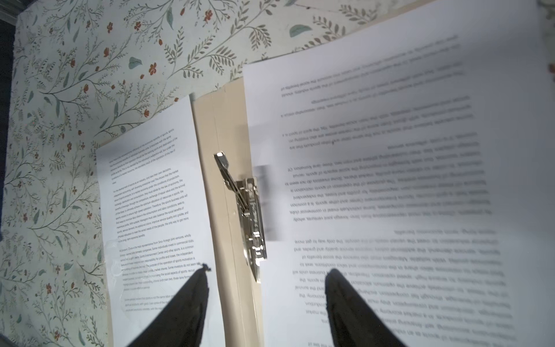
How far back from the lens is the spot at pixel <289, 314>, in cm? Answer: The spot at pixel <289, 314> sits about 18.4 centimetres away.
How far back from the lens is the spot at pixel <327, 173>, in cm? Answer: The spot at pixel <327, 173> sits about 17.9 centimetres away.
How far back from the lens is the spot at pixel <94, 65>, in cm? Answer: The spot at pixel <94, 65> sits about 34.2 centimetres away.
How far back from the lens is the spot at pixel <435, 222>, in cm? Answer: The spot at pixel <435, 222> sits about 14.7 centimetres away.
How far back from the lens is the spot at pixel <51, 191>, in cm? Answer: The spot at pixel <51, 191> sits about 37.5 centimetres away.
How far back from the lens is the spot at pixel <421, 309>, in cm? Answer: The spot at pixel <421, 309> sits about 14.7 centimetres away.
